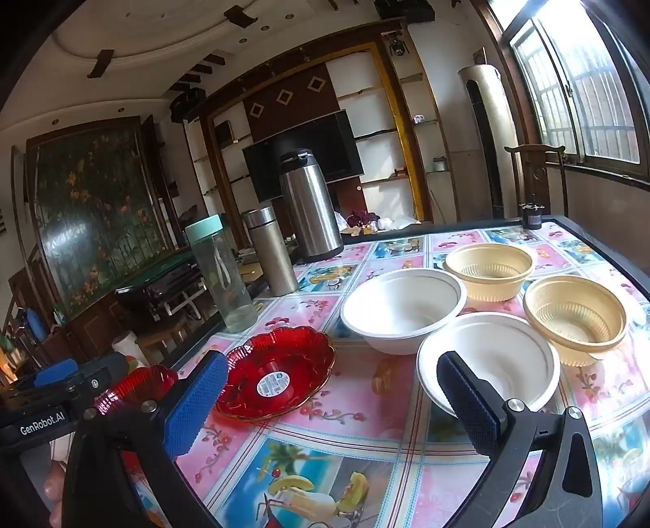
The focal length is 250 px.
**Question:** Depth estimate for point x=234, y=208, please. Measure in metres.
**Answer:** roughly 2.904m

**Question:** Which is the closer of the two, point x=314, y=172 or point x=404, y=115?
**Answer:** point x=314, y=172

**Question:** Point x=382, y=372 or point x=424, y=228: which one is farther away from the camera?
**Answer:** point x=424, y=228

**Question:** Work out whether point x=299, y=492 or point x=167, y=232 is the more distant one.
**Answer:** point x=167, y=232

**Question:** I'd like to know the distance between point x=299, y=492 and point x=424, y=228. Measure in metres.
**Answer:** roughly 0.689m

